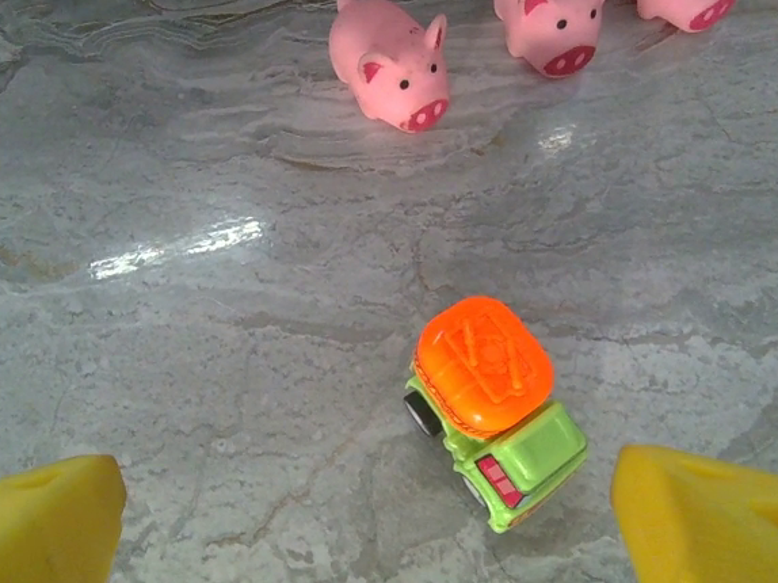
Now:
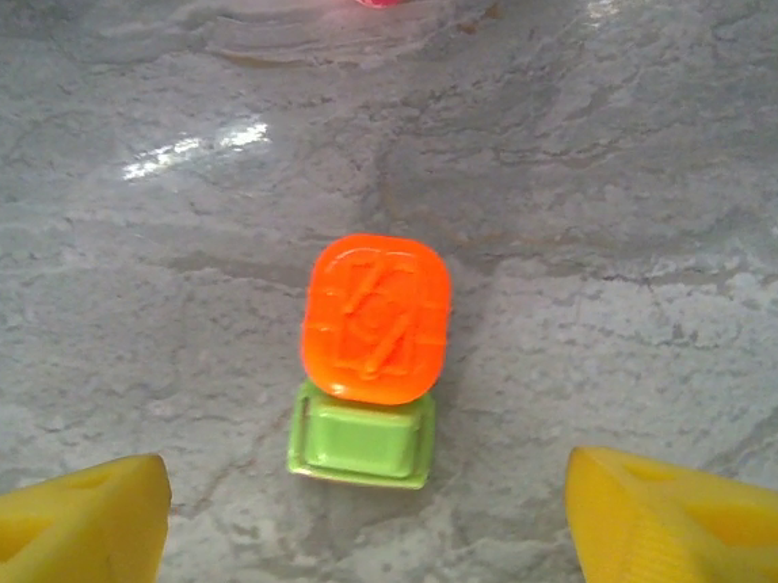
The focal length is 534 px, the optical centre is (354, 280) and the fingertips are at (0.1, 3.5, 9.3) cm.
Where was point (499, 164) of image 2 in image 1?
[507, 251]
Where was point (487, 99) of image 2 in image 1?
[495, 202]
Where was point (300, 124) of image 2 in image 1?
[348, 214]
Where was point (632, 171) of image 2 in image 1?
[607, 259]
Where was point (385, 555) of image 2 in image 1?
[427, 573]
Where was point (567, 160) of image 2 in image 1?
[558, 250]
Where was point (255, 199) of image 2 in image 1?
[311, 272]
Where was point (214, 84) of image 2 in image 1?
[277, 181]
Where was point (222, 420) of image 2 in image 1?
[281, 456]
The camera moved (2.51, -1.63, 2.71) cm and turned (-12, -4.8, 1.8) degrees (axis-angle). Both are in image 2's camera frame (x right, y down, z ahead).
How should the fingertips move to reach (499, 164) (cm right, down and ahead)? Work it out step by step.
Match in image 1: (507, 251)
Lens distortion: small
Corrected for the turn = (507, 251) rotated by (12, 4.8, -1.8) degrees = (560, 127)
Parallax in x = 560 − 499 = 61 px
Pixels from centre = 560 − 354 = 206 px
Depth = (focal length × move right − pixels from centre × move ahead) / parallax = (534 × 2.51 − 206 × 2.71) / 61 = (1340.34 − 558.26) / 61 = 782.08 / 61 = 12.8 cm
Right of the camera = (x − centre x) × depth / focal length = (499 − 354) × 12.8 / 534 = 3.5 cm
Down from the camera = (y − centre y) × depth / focal length = (164 − 280) × 12.8 / 534 = -2.8 cm
Offset = (right, down, depth) − fingertips = (3.5, -2.8, 12.8) − (0.1, 3.5, 9.3) = (3.4, -6.3, 3.5) cm
Between the fingers? no
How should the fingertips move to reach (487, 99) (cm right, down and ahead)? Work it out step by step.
Match in image 1: (495, 202)
Lens distortion: small
Corrected for the turn = (495, 202) rotated by (12, 4.8, -1.8) degrees = (549, 73)
Parallax in x = 549 − 487 = 62 px
Pixels from centre = 549 − 354 = 195 px
Depth = (focal length × move right − pixels from centre × move ahead) / parallax = (534 × 2.51 − 195 × 2.71) / 62 = (1340.34 − 528.45) / 62 = 811.89 / 62 = 13.1 cm
Right of the camera = (x − centre x) × depth / focal length = (487 − 354) × 13.1 / 534 = 3.3 cm
Down from the camera = (y − centre y) × depth / focal length = (99 − 280) × 13.1 / 534 = -4.4 cm
Offset = (right, down, depth) − fingertips = (3.3, -4.4, 13.1) − (0.1, 3.5, 9.3) = (3.2, -7.9, 3.8) cm
Between the fingers? no
